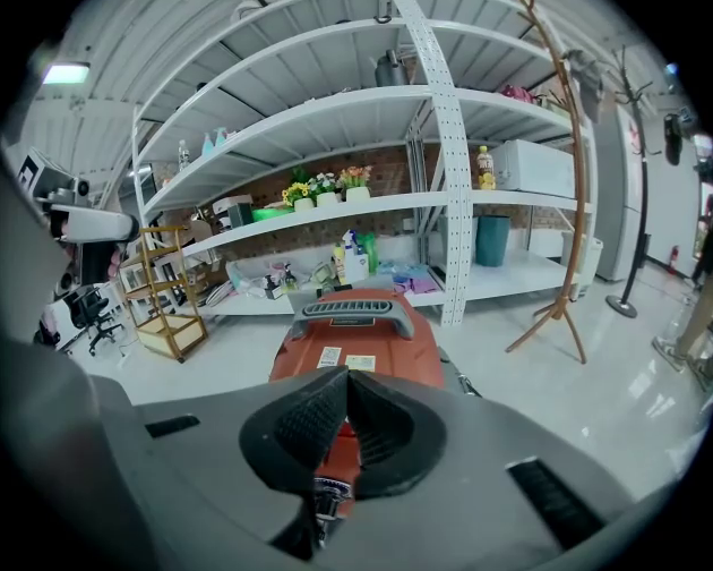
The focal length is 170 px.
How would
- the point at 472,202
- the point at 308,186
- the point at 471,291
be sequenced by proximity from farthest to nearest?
the point at 308,186, the point at 471,291, the point at 472,202

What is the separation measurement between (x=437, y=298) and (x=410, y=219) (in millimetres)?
729

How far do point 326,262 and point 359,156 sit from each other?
0.833 metres

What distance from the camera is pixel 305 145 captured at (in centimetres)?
83.8

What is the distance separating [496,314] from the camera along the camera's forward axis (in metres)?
0.786

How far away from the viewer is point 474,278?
0.809 meters

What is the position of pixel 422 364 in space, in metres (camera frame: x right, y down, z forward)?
(0.072, 0.085, 0.170)

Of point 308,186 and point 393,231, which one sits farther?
point 393,231

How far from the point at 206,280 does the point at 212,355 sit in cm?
62.1

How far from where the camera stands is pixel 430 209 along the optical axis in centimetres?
89.8

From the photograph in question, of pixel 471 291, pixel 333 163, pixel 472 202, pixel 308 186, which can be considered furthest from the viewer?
pixel 333 163

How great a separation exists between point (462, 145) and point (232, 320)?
168.1 centimetres

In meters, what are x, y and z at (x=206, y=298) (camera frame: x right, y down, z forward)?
(-1.054, 0.088, 0.968)

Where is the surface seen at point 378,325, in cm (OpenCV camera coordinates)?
(2.8, 5.1, 21.1)

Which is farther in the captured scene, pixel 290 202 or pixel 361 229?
pixel 361 229

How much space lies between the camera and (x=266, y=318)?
108.3 centimetres

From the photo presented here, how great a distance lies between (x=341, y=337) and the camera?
0.680 feet

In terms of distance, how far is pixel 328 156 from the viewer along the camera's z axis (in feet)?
3.447

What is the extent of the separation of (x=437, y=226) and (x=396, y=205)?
0.739m

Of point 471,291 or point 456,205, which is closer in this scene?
point 456,205

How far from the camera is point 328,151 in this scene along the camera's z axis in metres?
0.973

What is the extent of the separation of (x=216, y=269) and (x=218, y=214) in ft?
1.482

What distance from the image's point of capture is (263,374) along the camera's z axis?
66.6cm
